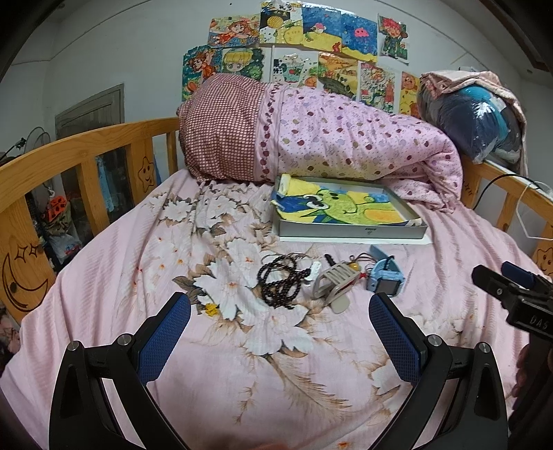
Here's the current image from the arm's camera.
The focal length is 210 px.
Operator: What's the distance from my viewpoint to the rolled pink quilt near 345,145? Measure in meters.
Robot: 0.513 m
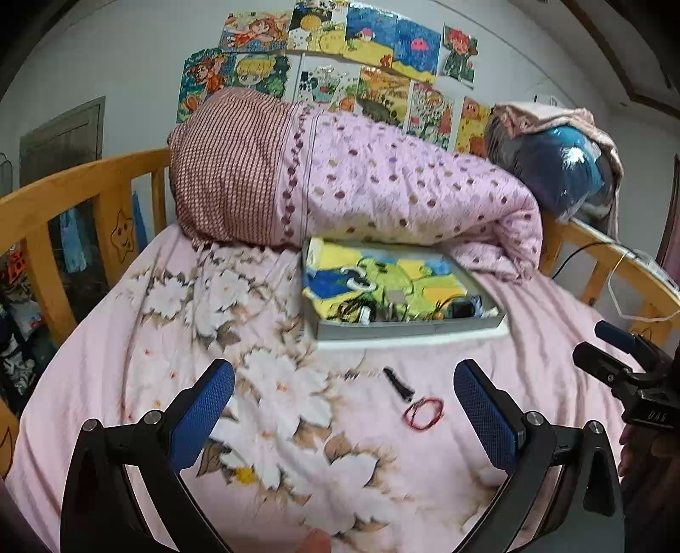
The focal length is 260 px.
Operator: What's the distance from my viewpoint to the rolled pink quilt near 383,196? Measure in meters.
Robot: 0.477 m
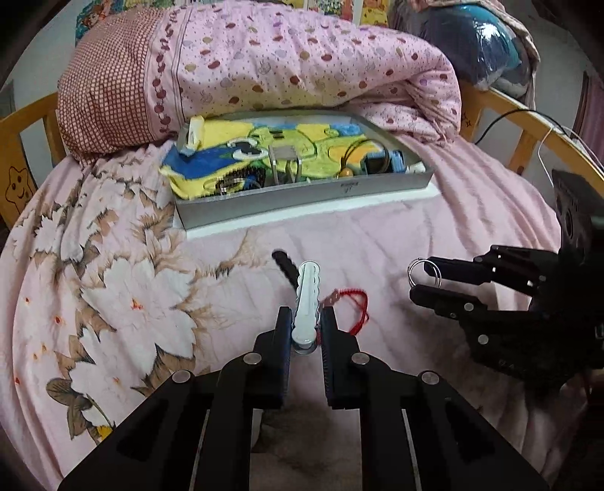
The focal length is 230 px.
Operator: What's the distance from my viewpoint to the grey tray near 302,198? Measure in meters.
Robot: 0.238 m
